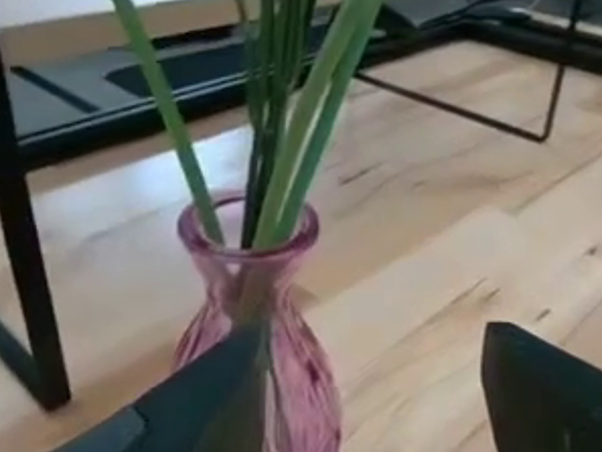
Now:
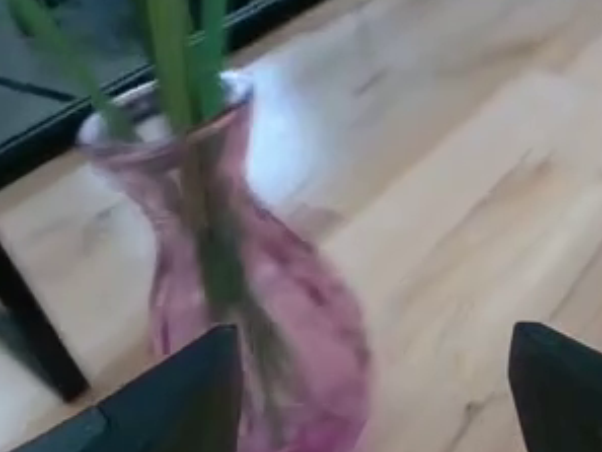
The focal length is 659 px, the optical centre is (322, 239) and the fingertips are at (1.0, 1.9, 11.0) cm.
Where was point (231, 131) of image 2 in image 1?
[294, 258]
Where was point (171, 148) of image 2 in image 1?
[247, 257]
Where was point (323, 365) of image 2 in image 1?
[305, 432]
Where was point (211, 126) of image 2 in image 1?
[284, 254]
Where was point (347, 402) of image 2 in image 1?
out of view
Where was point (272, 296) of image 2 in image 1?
[282, 369]
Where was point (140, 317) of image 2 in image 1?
[136, 347]
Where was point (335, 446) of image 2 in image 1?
out of view
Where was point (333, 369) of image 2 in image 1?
[311, 437]
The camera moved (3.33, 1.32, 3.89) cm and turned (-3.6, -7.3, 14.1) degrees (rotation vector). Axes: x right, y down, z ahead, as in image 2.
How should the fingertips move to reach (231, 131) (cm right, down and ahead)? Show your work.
Match in image 1: (294, 258)
Lens distortion: small
Corrected for the turn = (294, 258) rotated by (3.6, 7.3, -14.1) degrees = (378, 213)
Shift in x = 378 − 231 = 147 px
Pixels from centre = 378 − 322 = 56 px
Depth = (focal length × move right − pixels from centre × move ahead) ÷ shift = (659 × 3.33 − 56 × 3.89) ÷ 147 = (2194.47 − 217.84) ÷ 147 = 1976.63 ÷ 147 = 13.4 cm
Right of the camera = (x − centre x) × depth ÷ focal length = (231 − 322) × 13.4 ÷ 659 = -1.9 cm
Down from the camera = (y − centre y) × depth ÷ focal length = (131 − 239) × 13.4 ÷ 659 = -2.2 cm
From the fingertips = (right, down, depth) − fingertips = (-1.9, -2.2, 13.4) − (1.0, 1.9, 11.0) = (-2.9, -4.1, 2.4) cm
Would closing now pinch that exact spot? no
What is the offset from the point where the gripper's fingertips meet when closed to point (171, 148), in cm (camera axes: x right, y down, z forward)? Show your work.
Match in image 1: (247, 257)
Lens distortion: small
Corrected for the turn = (247, 257) rotated by (3.6, 7.3, -14.1) degrees = (332, 223)
Shift in x = 332 − 171 = 161 px
Pixels from centre = 332 − 322 = 10 px
Depth = (focal length × move right − pixels from centre × move ahead) ÷ shift = (659 × 3.33 − 10 × 3.89) ÷ 161 = (2194.47 − 38.9) ÷ 161 = 2155.57 ÷ 161 = 13.4 cm
Right of the camera = (x − centre x) × depth ÷ focal length = (171 − 322) × 13.4 ÷ 659 = -3.1 cm
Down from the camera = (y − centre y) × depth ÷ focal length = (148 − 239) × 13.4 ÷ 659 = -1.9 cm
From the fingertips = (right, down, depth) − fingertips = (-3.1, -1.9, 13.4) − (1.0, 1.9, 11.0) = (-4.1, -3.8, 2.4) cm
Would closing now pinch that exact spot? no
